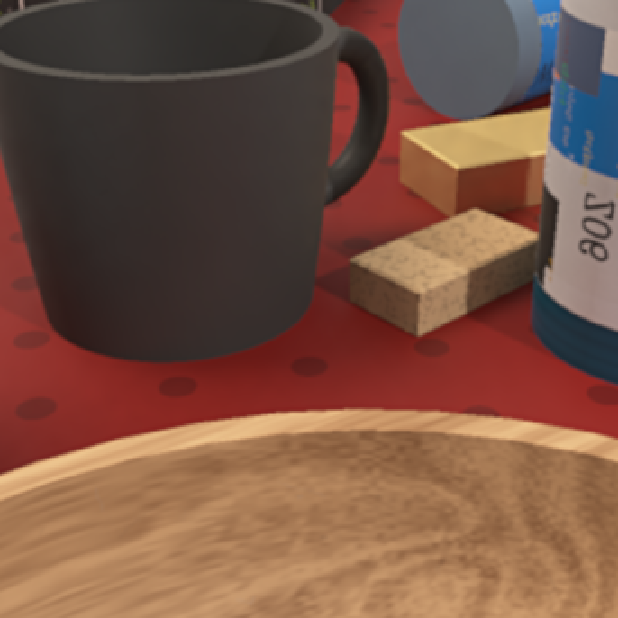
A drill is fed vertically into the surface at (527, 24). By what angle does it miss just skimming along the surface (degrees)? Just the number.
22
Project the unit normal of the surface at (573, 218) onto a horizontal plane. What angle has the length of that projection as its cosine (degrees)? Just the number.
0
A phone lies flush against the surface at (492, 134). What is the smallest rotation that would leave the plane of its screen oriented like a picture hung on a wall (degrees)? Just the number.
90
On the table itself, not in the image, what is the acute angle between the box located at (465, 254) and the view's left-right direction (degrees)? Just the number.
41
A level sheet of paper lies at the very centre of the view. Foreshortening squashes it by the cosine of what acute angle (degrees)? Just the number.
61
